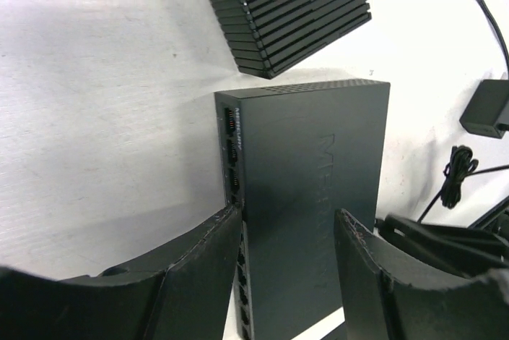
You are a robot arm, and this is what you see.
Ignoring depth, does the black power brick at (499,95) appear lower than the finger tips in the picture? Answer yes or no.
No.
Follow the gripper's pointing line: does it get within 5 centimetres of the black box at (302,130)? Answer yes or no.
yes
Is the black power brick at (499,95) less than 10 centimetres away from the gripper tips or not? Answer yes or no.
no
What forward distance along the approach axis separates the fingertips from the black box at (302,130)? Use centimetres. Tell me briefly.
The black box at (302,130) is 3.2 centimetres ahead.
